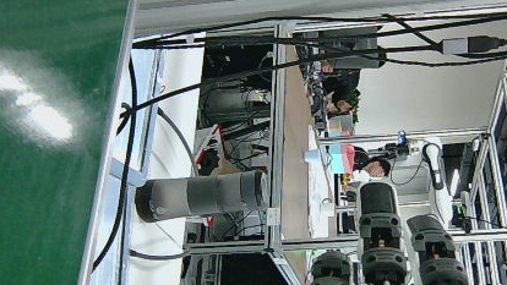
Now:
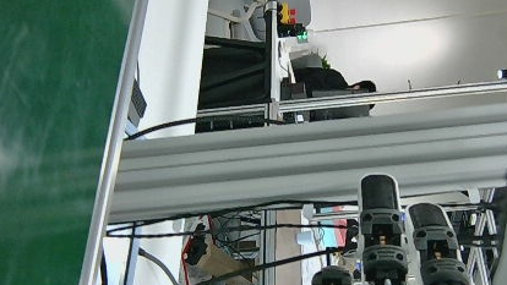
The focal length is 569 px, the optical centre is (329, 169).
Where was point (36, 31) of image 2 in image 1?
out of view
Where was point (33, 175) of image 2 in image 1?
out of view
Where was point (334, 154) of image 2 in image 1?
out of view
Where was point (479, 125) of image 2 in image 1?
out of view
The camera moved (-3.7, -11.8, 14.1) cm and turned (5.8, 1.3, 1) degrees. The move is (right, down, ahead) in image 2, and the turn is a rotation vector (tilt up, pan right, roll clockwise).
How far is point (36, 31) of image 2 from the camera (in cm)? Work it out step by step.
Same point in image 1: out of view, so can't triangulate
Depth ~ 23.5 cm
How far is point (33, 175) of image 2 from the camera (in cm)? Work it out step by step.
Same point in image 1: out of view, so can't triangulate
Depth ~ 22.2 cm
